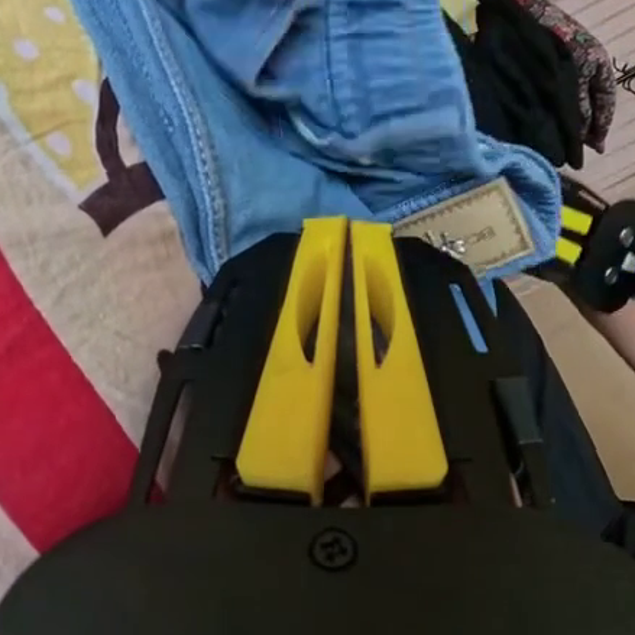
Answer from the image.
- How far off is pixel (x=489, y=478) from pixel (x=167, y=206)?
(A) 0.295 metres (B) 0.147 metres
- B
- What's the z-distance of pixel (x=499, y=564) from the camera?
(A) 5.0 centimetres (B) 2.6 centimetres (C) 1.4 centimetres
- A
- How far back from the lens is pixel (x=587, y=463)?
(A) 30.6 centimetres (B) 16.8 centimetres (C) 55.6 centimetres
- C
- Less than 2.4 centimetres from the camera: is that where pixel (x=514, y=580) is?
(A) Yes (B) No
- B
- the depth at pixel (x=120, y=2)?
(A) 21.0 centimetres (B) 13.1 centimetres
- B
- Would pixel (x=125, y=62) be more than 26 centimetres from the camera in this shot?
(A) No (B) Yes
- A
